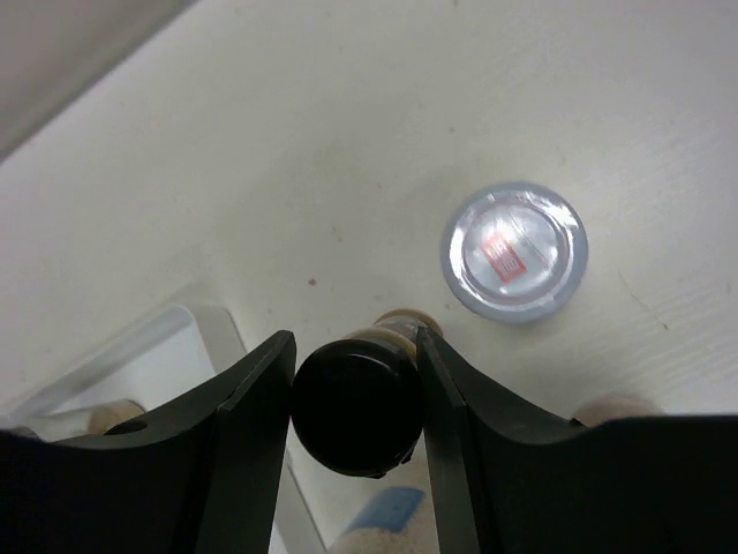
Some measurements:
From where the picture was taken, the spot at pixel x=426, y=388 is about twelve centimetres away.
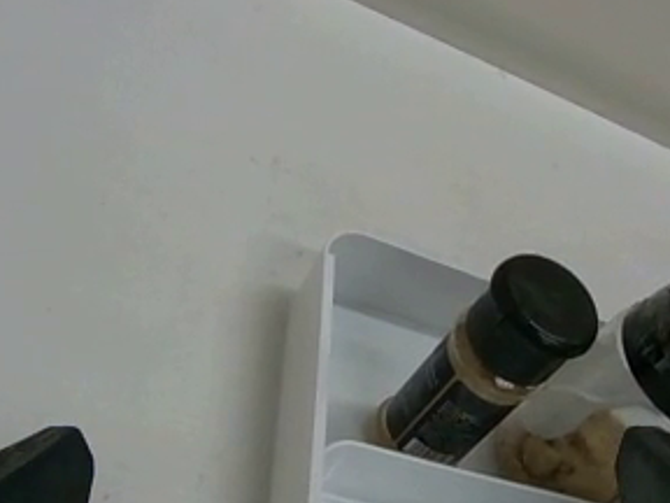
From where the picture was taken, the spot at pixel x=166, y=289 is about thirty-eight centimetres away.
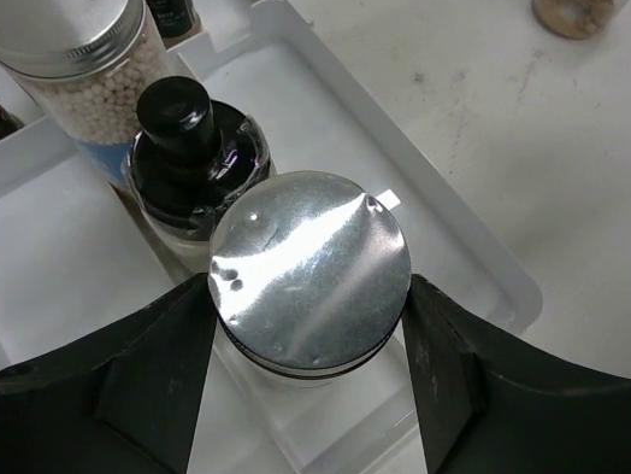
From where the picture was taken, the spot at pixel x=122, y=315 is about twenty-eight centimetres away.
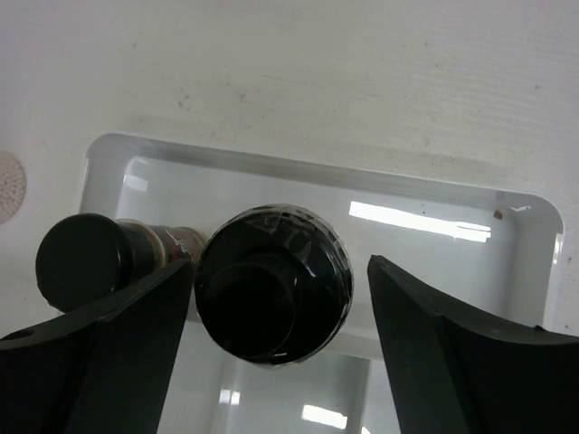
From where the picture was taken, the spot at pixel x=470, y=365 is about seven centimetres away.
